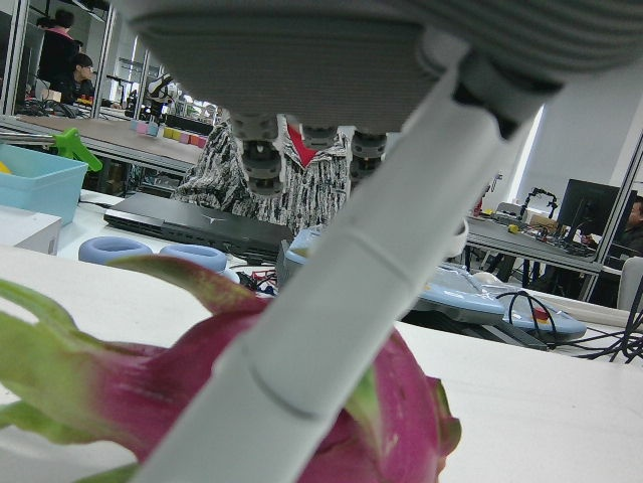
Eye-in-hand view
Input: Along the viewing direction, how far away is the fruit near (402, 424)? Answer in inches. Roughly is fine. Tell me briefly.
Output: The fruit near (402, 424) sits 6in from the camera.
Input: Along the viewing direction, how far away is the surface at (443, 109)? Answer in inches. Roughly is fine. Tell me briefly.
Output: The surface at (443, 109) sits 3in from the camera.
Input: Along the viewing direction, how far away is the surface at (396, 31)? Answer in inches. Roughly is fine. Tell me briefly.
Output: The surface at (396, 31) sits 3in from the camera.
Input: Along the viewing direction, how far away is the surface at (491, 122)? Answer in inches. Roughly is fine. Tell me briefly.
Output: The surface at (491, 122) sits 3in from the camera.
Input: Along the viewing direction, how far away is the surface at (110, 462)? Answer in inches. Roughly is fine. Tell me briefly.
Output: The surface at (110, 462) sits 8in from the camera.
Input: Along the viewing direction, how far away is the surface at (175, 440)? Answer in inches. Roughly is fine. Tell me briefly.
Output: The surface at (175, 440) sits 3in from the camera.
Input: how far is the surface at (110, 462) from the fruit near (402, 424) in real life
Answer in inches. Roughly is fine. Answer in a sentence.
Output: The estimated distance from the surface at (110, 462) to the fruit near (402, 424) is 6in.
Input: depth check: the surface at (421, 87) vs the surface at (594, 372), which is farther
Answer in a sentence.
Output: Between the surface at (421, 87) and the surface at (594, 372), the greater distance from the camera belongs to the surface at (594, 372).
